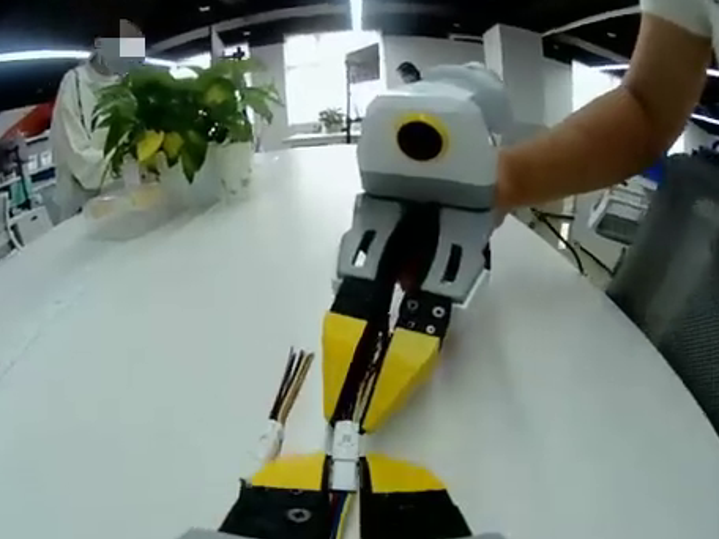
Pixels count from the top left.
Q: I want to know how far pixel (342, 364) is from the camera. Report lengths in m. Tell me briefly.
A: It's 0.139m away.
Q: What distance is pixel (448, 43) from the camera at, in m? Tell me briefly.
A: Depth: 4.455m.
Q: the camera and pixel (268, 267) more than 0.6m apart? True or false?
A: false
Q: Is it the case that pixel (286, 391) lies farther from the camera than pixel (197, 46)? True or false?
A: false
Q: From this vantage point, how far off is pixel (324, 423), in m? Tell me briefly.
A: Looks like 0.153m.
Q: Need depth of pixel (426, 100) from the camera. Report lengths in m. Tell me briefly.
A: About 0.144m from the camera.
